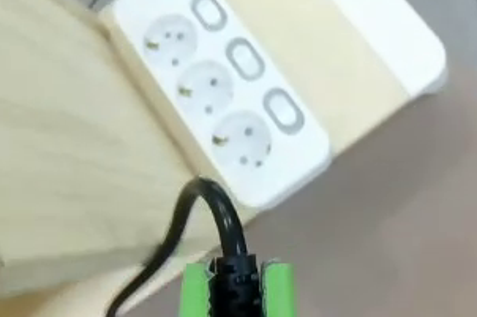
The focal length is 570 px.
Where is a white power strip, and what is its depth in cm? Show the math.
Location: (248, 123)
Opposite edges: (176, 116), (265, 50)
Apparent size = √((265 − 176)² + (116 − 50)²) = 111 px
True size ≈ 7.1 cm
Depth = focal length × true size ÷ apparent size = 570 × 7.1 ÷ 111 = 36.5 cm
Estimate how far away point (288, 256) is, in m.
0.428
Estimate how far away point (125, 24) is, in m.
0.391
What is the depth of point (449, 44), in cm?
126.3
